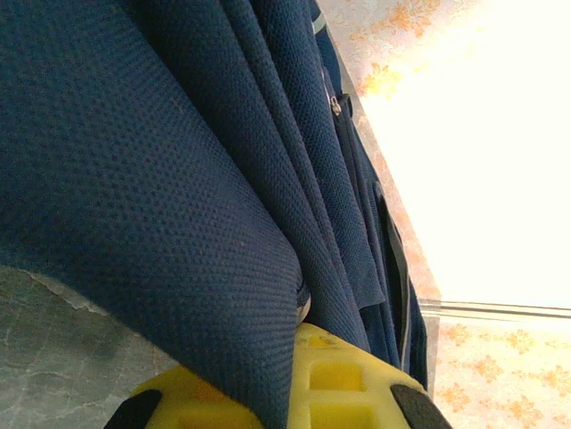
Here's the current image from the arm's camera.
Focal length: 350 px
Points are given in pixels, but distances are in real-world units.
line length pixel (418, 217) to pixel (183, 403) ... 677 millimetres.
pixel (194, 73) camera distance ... 72 millimetres.
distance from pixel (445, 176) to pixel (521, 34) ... 233 millimetres.
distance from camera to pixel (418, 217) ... 674 millimetres.
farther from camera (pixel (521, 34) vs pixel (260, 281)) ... Pixel (521, 34).
